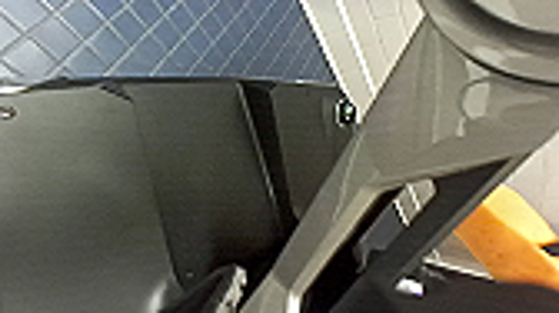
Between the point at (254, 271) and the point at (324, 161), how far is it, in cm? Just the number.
23.2
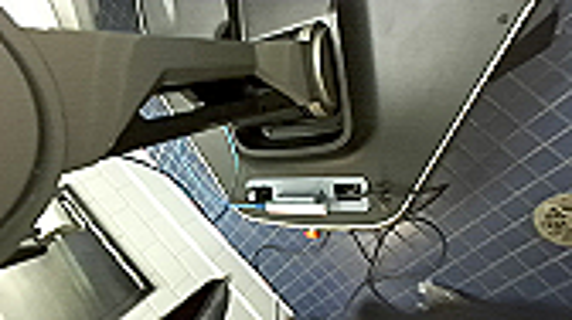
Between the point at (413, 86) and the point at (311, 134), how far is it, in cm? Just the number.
17.8
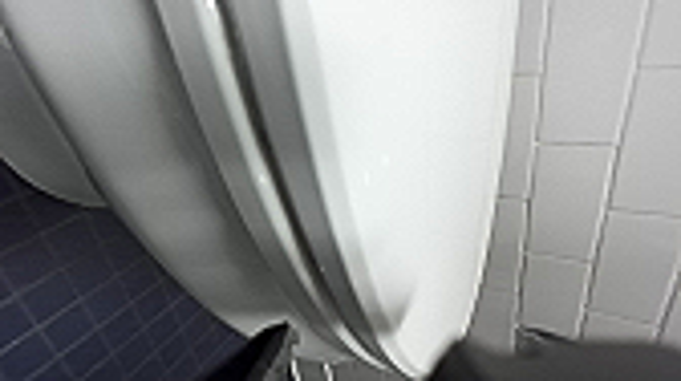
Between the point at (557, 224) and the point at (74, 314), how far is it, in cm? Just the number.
63.6
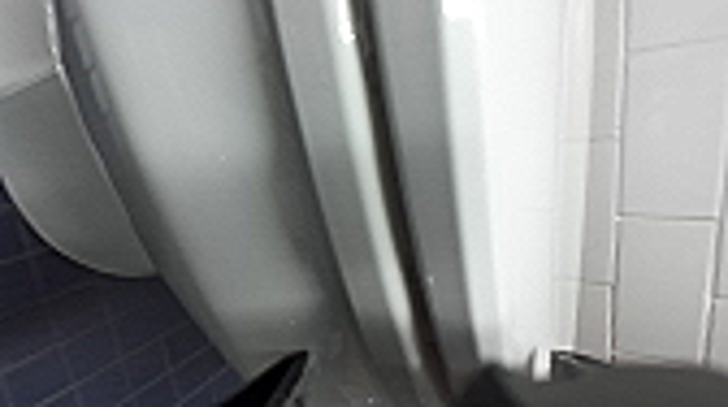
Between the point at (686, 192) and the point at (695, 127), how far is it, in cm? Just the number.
6.1
